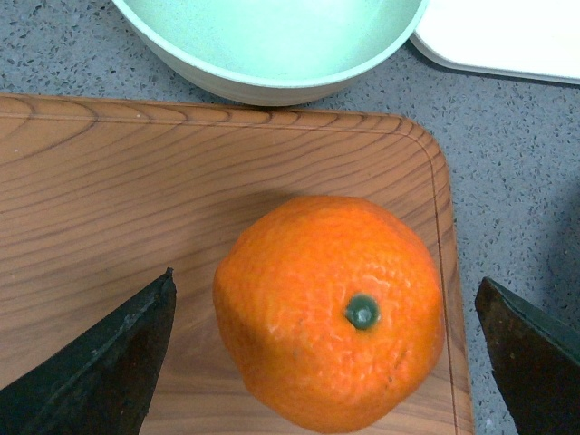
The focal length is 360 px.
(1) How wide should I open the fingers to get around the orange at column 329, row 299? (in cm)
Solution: Approximately 6.5 centimeters.
